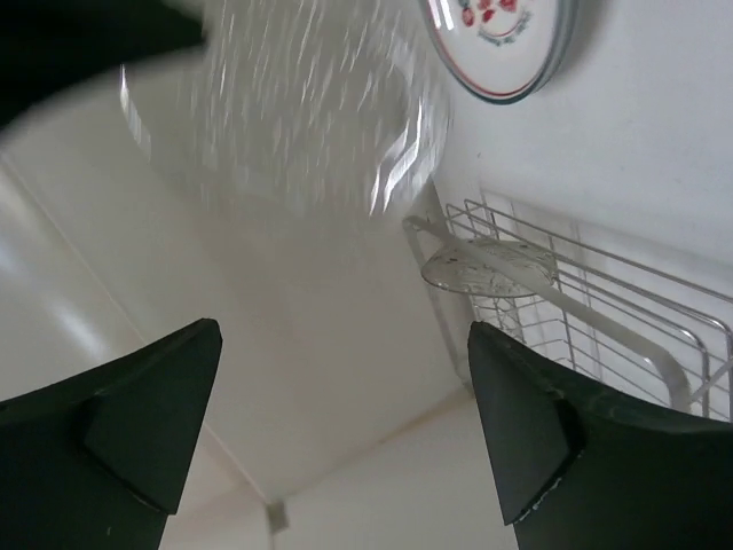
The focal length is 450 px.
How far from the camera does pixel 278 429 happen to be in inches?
32.85

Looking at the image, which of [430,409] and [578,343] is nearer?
[578,343]

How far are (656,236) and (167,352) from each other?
0.386 metres

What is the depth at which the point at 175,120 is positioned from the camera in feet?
1.976

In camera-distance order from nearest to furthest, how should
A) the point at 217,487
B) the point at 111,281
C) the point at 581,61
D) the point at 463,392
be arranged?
the point at 581,61 < the point at 111,281 < the point at 217,487 < the point at 463,392

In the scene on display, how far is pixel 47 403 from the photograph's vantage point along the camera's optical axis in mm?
78

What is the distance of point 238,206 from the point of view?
2.199 ft

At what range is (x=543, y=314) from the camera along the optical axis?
59.5 centimetres

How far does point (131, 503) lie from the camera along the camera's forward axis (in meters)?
0.092

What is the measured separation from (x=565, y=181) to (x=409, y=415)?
24.78 inches

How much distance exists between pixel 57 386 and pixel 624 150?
396mm

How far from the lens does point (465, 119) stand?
55.4cm

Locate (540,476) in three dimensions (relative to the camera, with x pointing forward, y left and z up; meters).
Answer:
(0.087, -0.036, -0.038)

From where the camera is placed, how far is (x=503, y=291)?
441 millimetres

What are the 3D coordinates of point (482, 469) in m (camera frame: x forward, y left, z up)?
(0.806, -0.225, -0.342)

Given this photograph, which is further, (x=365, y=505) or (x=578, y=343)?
(x=365, y=505)

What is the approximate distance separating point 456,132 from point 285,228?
29.2 cm

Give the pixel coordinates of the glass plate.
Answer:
(288, 115)
